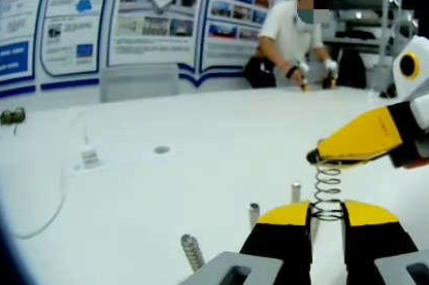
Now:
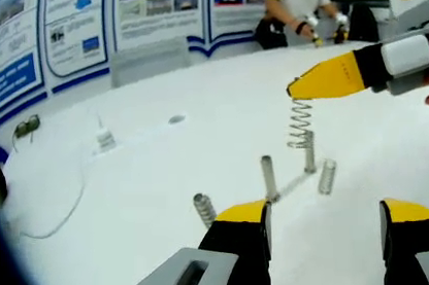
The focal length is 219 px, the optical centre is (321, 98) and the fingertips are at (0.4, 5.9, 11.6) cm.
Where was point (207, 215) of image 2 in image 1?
[194, 256]
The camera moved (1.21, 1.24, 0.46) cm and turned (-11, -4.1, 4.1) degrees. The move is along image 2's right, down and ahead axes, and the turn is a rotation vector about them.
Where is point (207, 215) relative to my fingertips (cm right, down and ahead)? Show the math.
In image 1: (194, 256)
Lens distortion: too large to triangulate
Depth ≈ 14.9 cm
Right of the camera ≈ -9.7 cm
Down from the camera ≈ 10.0 cm
From the fingertips = (right, down, depth) - fingertips = (-9.7, 10.0, 14.9) - (0.4, 5.9, 11.6) = (-10.1, 4.1, 3.3) cm
Is that point where the fingertips would close? no
